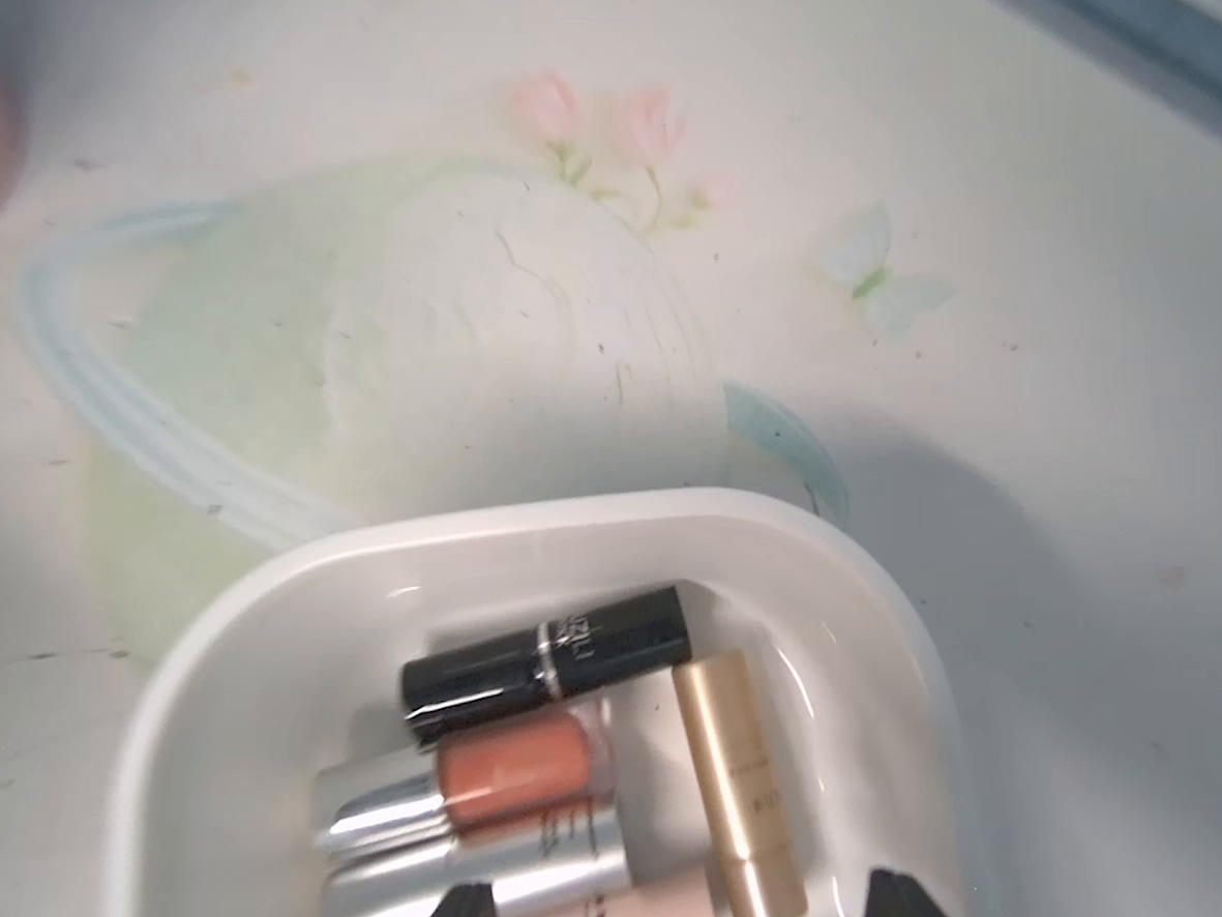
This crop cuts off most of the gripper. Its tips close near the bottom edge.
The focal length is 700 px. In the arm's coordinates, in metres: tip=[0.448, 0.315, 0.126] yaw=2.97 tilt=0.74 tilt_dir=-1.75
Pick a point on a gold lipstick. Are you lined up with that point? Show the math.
Gold lipstick: pixel (740, 792)
Where the gripper would land if lowered vertically: (663, 812)
Error right in the image: about 0.020 m
Error up in the image: about 0.007 m
Image right, in the arm's axes = (cos(yaw), sin(yaw)) = (cos(2.97), sin(2.97)) = (-0.985, 0.171)
Image up, in the arm's axes = (-sin(yaw), cos(yaw)) = (-0.171, -0.985)
Move = error right * image right + error up * image up = 0.020 * (-0.985, 0.171) + 0.007 * (-0.171, -0.985) = (-0.021, -0.003) m
New position = tip + move = (0.448, 0.315) + (-0.021, -0.003) = (0.427, 0.312) m
Distance to move = sqrt((-0.021)^2 + (-0.003)^2) = 0.021 m
Lined up (within 0.02 m)? 0.021 >= 0.02, so no
